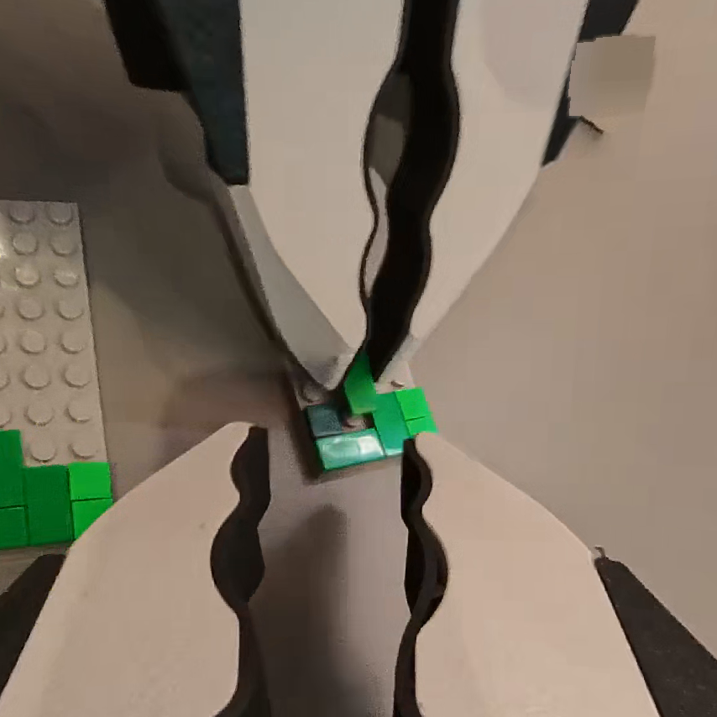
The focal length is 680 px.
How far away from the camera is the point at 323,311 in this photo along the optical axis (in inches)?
5.41

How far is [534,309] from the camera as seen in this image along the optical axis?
206 mm

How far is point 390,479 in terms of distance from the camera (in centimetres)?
16.5

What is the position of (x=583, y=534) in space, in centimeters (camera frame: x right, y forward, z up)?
(6.0, 17.7, -4.8)

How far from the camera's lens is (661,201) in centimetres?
24.8

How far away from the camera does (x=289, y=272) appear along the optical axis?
13.1 centimetres

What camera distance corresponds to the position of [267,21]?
109 millimetres

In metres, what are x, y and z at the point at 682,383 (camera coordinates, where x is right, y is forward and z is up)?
(0.099, 0.215, -0.010)

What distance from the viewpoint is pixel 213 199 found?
7.25 inches

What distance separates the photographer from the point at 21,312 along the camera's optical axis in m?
0.148

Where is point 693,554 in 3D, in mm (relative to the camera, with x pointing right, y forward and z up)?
(94, 187, -57)

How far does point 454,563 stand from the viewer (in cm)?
8.9
